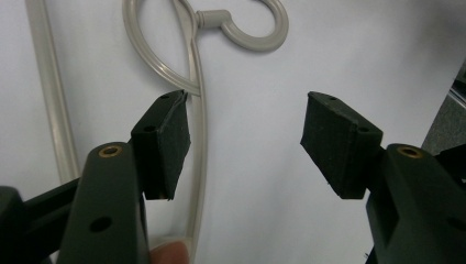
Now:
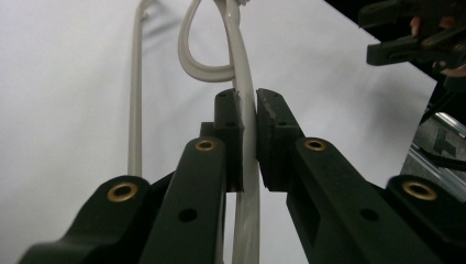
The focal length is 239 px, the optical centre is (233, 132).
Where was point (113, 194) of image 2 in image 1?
on the gripper
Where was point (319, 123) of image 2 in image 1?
[347, 29]
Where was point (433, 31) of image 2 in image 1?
out of view
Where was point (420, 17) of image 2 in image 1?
moved
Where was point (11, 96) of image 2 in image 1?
out of view
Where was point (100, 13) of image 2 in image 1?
out of view
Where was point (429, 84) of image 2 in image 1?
out of view
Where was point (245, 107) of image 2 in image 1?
moved
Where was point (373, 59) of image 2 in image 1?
moved
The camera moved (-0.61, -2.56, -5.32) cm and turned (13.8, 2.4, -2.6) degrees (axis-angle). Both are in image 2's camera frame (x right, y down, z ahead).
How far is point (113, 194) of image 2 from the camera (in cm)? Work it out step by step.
Same point in image 1: it moves with the camera, so can't triangulate
Estimated depth ≈ 6.2 cm
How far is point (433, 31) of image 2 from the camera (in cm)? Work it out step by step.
Same point in image 1: out of view, so can't triangulate
Estimated depth ≈ 25.9 cm
